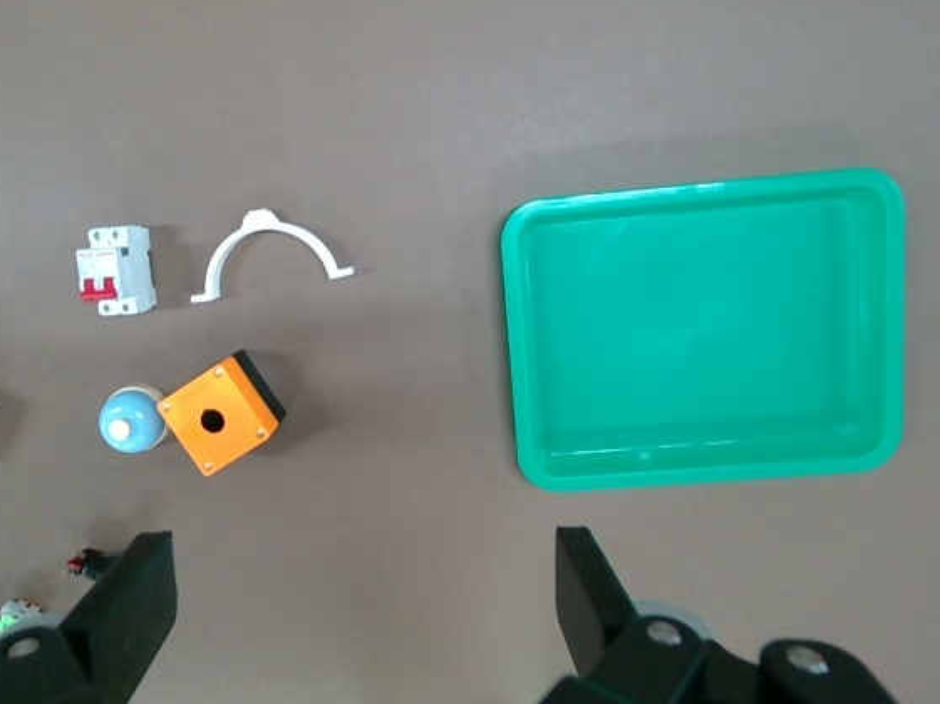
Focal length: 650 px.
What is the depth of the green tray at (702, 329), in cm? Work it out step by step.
Real span ≈ 33.6 cm
Opposite edges: (508, 346), (903, 317)
Apparent span = √((903 − 508)² + (346 − 317)²) = 396 px
Depth = focal length × real span ÷ apparent span = 650 × 33.6 ÷ 396 = 55.2 cm
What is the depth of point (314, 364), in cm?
61.5
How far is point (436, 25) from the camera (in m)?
0.56
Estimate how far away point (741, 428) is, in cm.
59.4
